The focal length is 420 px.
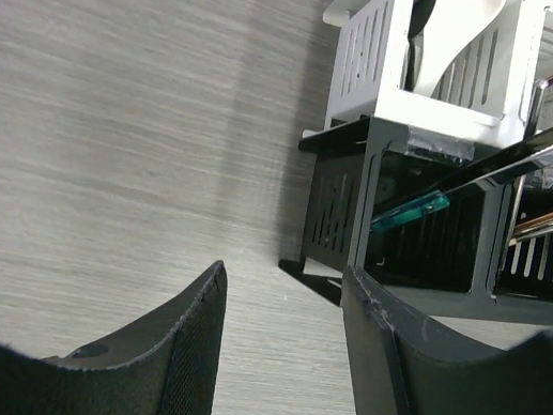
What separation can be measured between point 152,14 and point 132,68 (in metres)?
0.044

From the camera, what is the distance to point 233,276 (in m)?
0.343

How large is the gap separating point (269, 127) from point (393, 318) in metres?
0.270

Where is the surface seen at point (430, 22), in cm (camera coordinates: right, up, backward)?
(9.1, 10.9, -24.6)

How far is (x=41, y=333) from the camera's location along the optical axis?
1.011 feet

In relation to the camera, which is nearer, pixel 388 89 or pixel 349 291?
pixel 349 291

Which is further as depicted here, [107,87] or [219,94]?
[219,94]

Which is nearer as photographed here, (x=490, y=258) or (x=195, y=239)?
(x=490, y=258)

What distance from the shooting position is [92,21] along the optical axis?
310mm

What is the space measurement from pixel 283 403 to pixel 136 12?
0.335 meters

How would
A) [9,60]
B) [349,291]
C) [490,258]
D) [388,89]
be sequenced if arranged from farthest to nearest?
[9,60]
[490,258]
[388,89]
[349,291]

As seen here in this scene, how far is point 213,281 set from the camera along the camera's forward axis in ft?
0.422

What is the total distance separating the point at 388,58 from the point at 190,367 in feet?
0.644

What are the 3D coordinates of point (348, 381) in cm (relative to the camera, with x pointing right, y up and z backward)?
(6.5, -15.8, -37.3)

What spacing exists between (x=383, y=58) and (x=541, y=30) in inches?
4.29

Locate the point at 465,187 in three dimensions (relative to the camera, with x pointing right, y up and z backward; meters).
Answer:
(0.113, 0.012, -0.245)

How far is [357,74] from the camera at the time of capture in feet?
0.952

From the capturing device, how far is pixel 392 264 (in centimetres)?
33.6

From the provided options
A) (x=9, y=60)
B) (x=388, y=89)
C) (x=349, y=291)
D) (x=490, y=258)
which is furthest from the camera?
(x=9, y=60)

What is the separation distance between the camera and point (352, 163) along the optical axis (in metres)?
0.255

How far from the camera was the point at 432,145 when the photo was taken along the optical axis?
23.7 cm

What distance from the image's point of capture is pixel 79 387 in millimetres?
46
